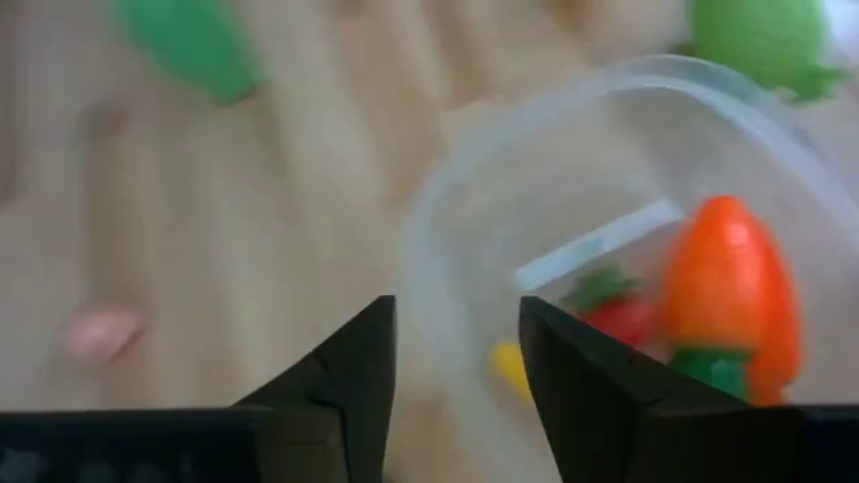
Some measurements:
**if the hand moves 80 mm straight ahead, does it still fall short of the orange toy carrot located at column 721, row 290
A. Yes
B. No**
B.

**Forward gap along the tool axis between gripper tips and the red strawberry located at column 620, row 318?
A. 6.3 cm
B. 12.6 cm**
A.

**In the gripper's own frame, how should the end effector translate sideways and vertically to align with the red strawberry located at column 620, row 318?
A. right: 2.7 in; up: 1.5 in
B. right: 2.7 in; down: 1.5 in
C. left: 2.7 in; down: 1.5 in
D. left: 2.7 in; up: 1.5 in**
B.

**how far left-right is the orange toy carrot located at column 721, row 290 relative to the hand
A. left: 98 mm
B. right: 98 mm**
B.

